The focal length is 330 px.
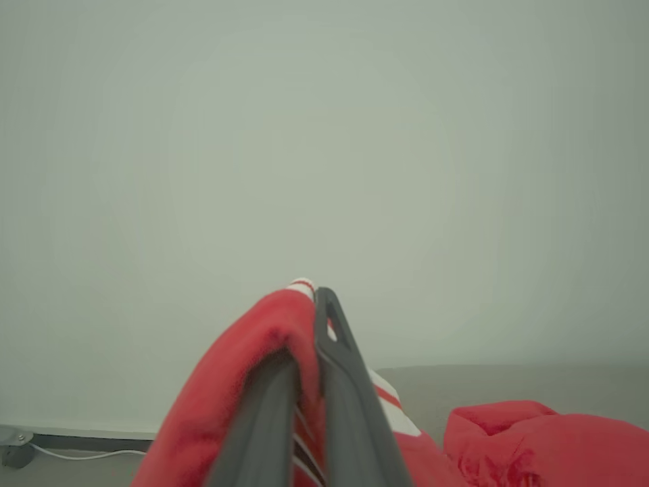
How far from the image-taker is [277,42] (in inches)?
23.12

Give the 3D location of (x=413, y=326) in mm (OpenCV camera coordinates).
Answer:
(187, 177, 713)

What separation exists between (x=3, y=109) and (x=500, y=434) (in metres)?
0.93

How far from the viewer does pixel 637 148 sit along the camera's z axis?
623mm

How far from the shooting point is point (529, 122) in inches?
24.10

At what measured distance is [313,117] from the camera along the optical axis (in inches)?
24.14

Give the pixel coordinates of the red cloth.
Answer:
(211, 420)

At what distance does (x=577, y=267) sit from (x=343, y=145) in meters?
0.53

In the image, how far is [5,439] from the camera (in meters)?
0.72

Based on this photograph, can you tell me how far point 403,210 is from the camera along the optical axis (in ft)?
2.14

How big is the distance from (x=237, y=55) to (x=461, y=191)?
1.529 feet

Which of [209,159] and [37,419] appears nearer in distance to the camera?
[209,159]

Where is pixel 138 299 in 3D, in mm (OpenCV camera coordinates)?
(-403, 120, 694)

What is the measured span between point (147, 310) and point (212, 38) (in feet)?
1.80

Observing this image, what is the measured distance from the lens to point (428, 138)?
0.62 m

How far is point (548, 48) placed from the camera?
0.58m

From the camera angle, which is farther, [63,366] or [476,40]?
[63,366]

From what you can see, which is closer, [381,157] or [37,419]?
[381,157]
